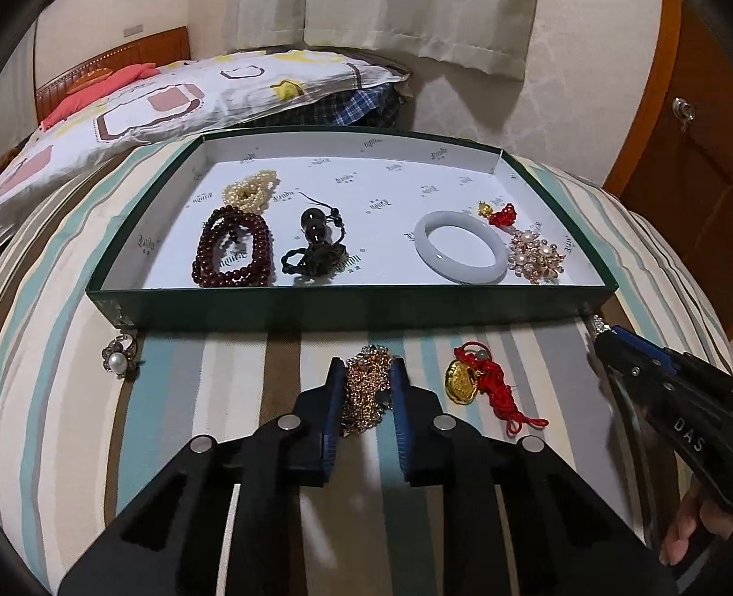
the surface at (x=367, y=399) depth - 120 mm
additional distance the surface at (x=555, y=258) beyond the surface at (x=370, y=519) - 86 mm
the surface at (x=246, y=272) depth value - 146 mm
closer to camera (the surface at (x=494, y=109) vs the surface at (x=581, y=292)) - the surface at (x=581, y=292)
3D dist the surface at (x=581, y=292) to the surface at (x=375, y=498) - 158 mm
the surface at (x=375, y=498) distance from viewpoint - 95 mm
